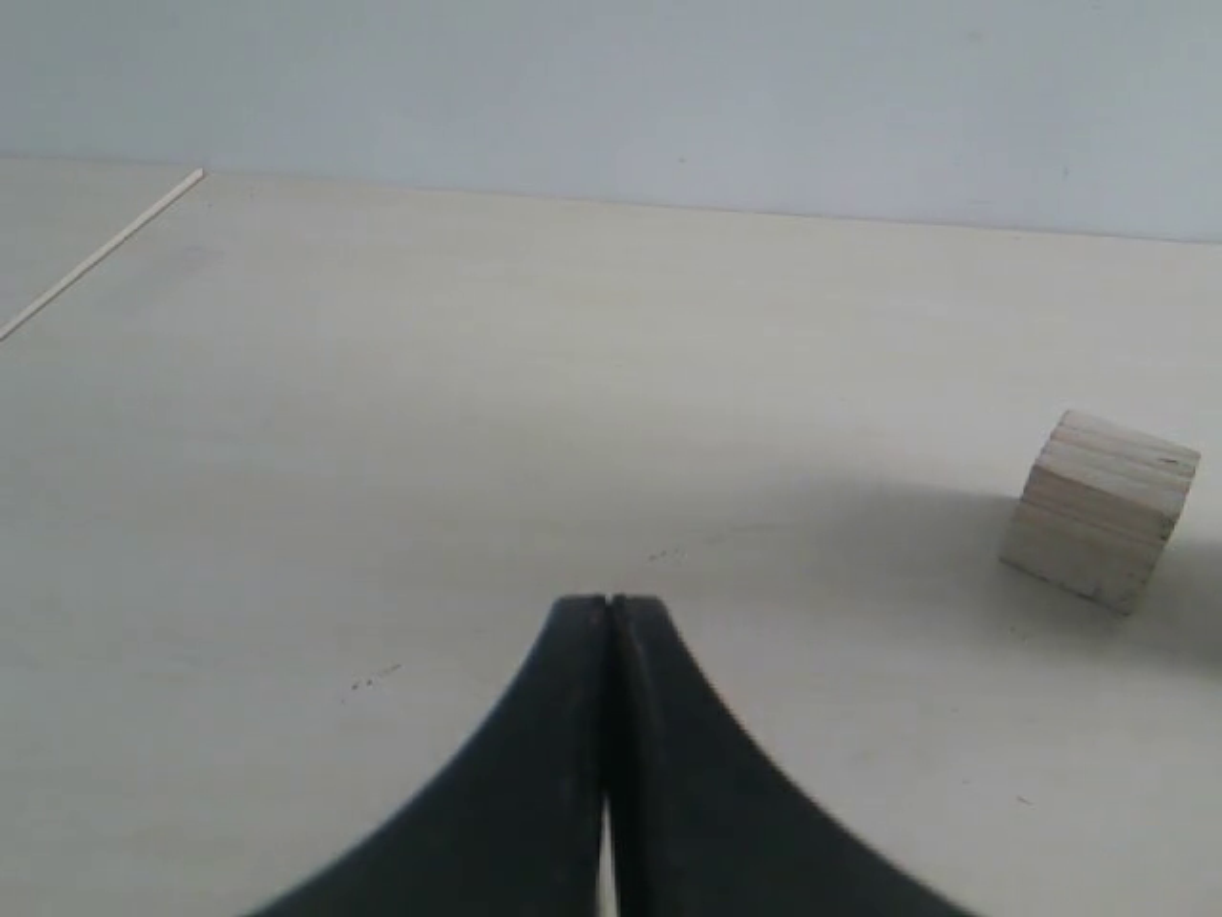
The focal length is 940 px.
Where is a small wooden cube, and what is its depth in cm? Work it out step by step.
Location: (1104, 491)
Edge pixels: (1067, 588), (1130, 430)
Apparent span = √((1130 − 1067)² + (588 − 430)²) = 170 px
True span ≈ 6.6 cm
Distance from the camera = focal length × true span / apparent span = 940 × 6.6 / 170 = 36.5 cm
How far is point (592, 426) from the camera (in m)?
0.449
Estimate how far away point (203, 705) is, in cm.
31.6
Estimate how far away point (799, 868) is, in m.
0.064
